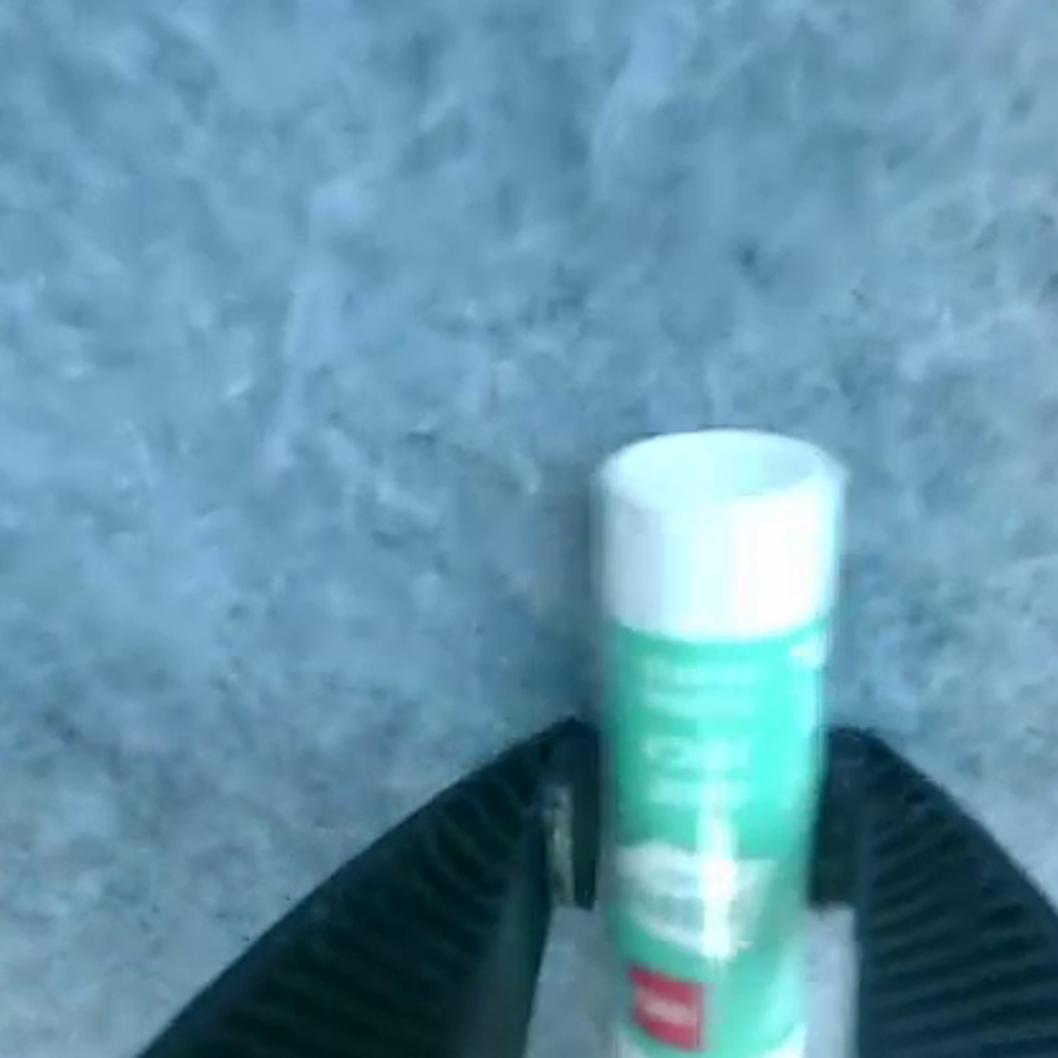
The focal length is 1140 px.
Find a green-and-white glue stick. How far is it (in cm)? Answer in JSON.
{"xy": [713, 596], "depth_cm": 9.2}
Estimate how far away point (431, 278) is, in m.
0.10
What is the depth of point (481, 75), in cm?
9.4
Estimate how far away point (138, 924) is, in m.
0.13
